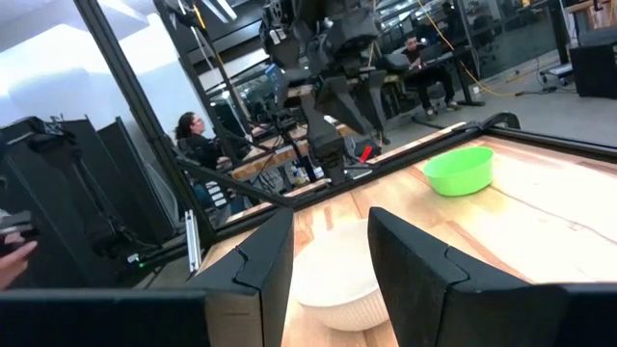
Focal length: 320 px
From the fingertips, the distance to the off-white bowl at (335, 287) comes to thirty-three centimetres.
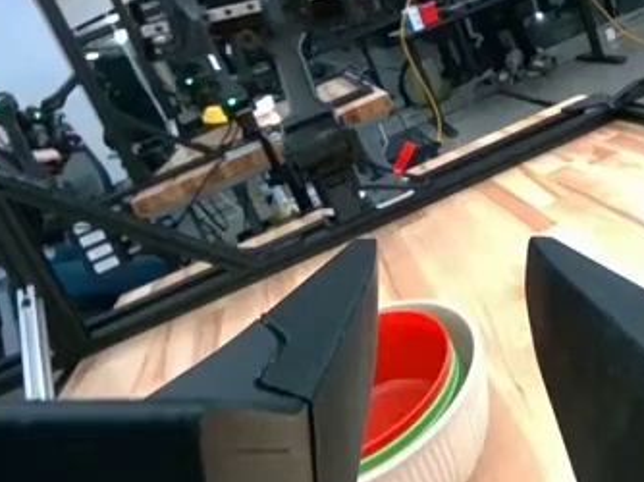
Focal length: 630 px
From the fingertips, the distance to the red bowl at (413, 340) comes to twenty-seven centimetres.
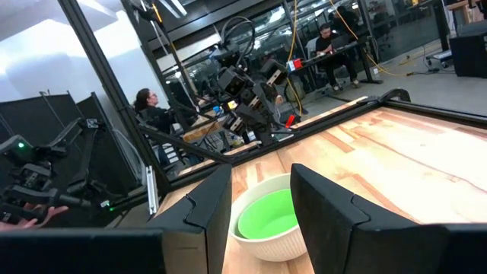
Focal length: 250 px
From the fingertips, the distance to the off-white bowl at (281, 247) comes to twenty-one centimetres.
